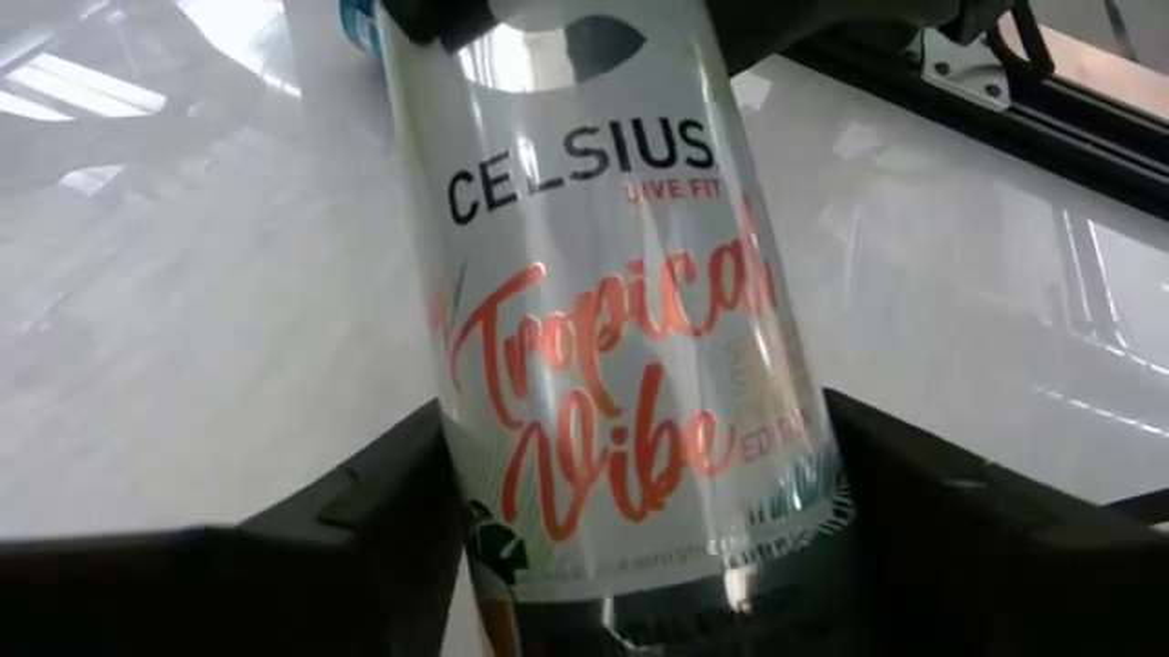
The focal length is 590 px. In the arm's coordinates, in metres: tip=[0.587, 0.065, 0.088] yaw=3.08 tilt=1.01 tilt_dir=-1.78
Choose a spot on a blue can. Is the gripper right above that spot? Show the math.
Blue can: pixel (358, 26)
Where the gripper would land: (638, 426)
Error right in the image ≈ -0.090 m
Error up in the image ≈ 0.177 m
Image right, in the arm's axes = (cos(yaw), sin(yaw)) = (cos(3.08), sin(3.08)) = (-0.998, 0.062)
Image up, in the arm's axes = (-sin(yaw), cos(yaw)) = (-0.062, -0.998)
Move = error right × image right + error up × image up = -0.090 × (-0.998, 0.062) + 0.177 × (-0.062, -0.998) = (0.079, -0.182) m
Target = tip + move = (0.587, 0.065) + (0.079, -0.182) = (0.666, -0.117) m
Distance to move = √(0.079² + (-0.182)²) = 0.198 m
Lined up (within 0.02 m)? 0.198 ≥ 0.02, so no
